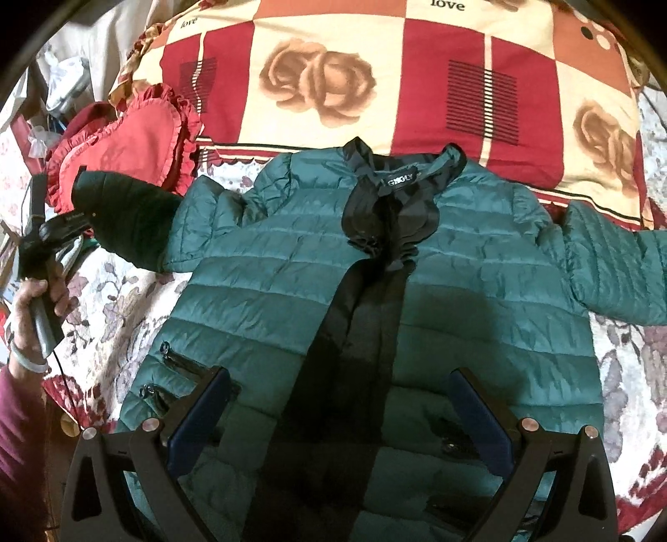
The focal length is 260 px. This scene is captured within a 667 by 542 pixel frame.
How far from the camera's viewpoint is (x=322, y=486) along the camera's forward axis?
132 millimetres

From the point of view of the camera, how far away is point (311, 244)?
27.7 cm

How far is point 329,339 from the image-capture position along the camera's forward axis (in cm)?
19.2

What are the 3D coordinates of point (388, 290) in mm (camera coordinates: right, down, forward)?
(43, -4, 212)

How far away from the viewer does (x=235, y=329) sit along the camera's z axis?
0.22 m

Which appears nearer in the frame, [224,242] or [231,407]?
[231,407]

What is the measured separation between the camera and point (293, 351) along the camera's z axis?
19.3 cm

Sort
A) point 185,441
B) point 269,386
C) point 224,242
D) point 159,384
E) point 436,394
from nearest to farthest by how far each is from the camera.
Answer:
point 185,441
point 436,394
point 269,386
point 159,384
point 224,242

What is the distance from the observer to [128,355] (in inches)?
10.76

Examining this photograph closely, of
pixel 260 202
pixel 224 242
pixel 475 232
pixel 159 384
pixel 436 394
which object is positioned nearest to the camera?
pixel 436 394

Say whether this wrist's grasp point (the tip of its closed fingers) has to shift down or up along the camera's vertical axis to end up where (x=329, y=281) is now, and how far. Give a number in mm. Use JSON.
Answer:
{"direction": "up", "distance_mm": 50}

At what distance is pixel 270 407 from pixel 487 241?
0.27 m

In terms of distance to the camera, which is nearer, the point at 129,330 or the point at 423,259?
the point at 423,259

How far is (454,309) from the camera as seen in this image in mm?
193

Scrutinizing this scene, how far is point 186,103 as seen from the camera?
368mm

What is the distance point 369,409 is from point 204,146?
1.743ft

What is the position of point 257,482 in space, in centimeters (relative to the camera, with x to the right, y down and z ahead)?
(-5.3, 12.5, 13.3)

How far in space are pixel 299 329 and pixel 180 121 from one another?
526 millimetres

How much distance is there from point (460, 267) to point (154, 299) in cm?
42.0

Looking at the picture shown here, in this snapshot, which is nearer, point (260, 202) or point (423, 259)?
point (423, 259)

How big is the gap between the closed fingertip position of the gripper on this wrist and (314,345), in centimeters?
5.9

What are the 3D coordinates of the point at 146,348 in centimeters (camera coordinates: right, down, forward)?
(-24.8, 6.9, 26.5)

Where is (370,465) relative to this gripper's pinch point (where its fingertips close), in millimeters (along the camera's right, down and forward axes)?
(20, 70, 7)

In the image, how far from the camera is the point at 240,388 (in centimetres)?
18.2

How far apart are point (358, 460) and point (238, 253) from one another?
0.809 ft

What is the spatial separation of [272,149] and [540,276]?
0.42 metres

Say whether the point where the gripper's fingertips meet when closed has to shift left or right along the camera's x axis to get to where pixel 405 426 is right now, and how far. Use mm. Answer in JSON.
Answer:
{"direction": "right", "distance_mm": 44}
